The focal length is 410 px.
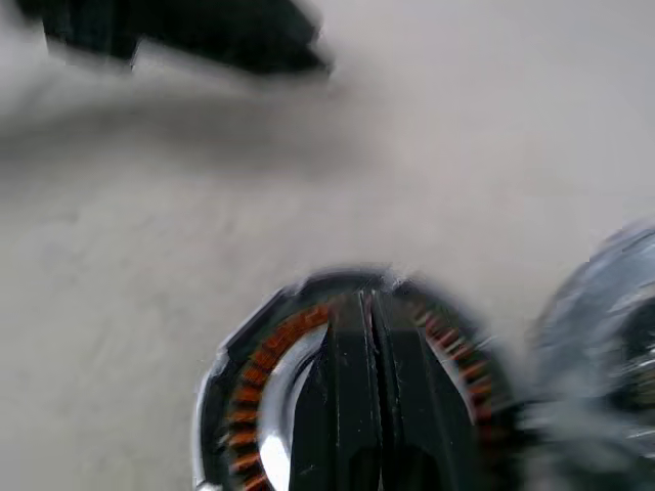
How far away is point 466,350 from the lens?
0.108 metres

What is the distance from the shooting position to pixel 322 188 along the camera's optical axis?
0.187 metres

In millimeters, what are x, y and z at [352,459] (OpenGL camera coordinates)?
(4, -30, -56)

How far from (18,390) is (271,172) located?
133mm

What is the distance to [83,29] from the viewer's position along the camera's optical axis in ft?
0.478

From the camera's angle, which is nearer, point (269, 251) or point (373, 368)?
point (373, 368)

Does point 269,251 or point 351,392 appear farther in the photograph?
point 269,251

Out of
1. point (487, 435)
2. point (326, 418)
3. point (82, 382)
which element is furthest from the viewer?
point (82, 382)

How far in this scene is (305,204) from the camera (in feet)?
0.594

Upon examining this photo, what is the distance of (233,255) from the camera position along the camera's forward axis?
0.556ft

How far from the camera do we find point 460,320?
114 millimetres

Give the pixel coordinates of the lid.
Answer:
(605, 327)

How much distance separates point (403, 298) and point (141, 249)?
12.0cm

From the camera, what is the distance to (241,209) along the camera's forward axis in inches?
7.26

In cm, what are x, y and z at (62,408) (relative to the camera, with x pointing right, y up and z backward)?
(-9.1, -5.7, -13.8)

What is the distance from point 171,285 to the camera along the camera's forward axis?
0.536 feet

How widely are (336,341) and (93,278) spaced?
13.8 centimetres
